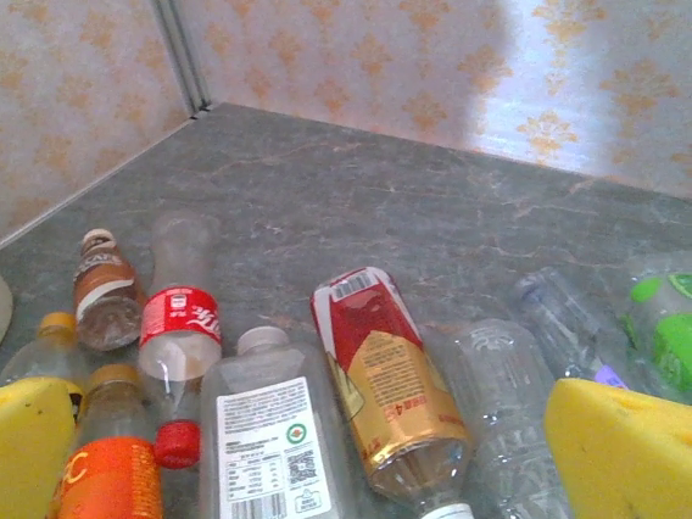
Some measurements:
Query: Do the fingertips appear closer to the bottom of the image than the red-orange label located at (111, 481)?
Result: no
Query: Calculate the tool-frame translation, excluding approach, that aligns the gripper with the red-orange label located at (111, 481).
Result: left by 0.113 m / down by 0.180 m
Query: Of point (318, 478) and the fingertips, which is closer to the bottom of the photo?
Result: point (318, 478)
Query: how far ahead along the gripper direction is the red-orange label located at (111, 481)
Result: 0.110 m
